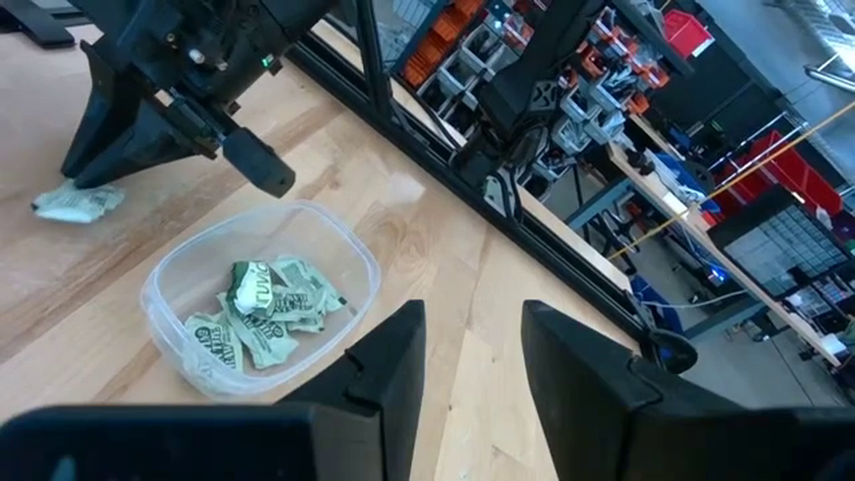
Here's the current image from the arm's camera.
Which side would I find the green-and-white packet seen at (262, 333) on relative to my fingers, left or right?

Left

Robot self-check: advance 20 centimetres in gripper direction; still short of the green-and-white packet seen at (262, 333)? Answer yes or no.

No

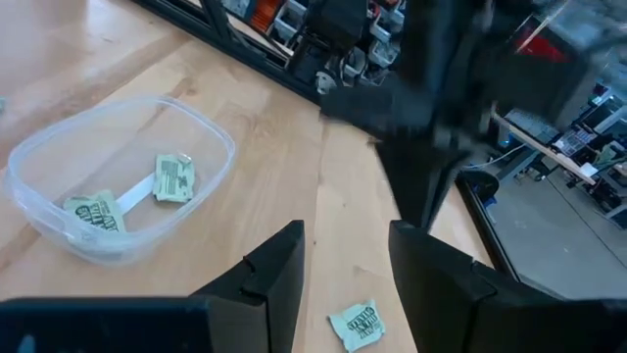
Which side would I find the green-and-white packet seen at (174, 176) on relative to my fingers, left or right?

Left

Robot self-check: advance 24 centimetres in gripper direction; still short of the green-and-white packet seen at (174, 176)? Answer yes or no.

No

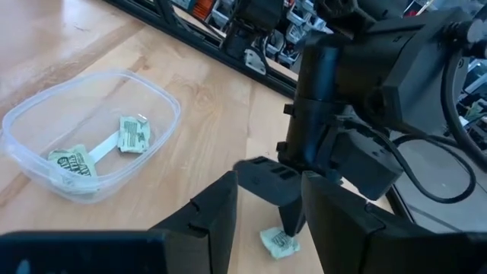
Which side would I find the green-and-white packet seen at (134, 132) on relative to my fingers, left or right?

Left

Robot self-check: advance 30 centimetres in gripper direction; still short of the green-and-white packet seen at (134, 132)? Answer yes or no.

No

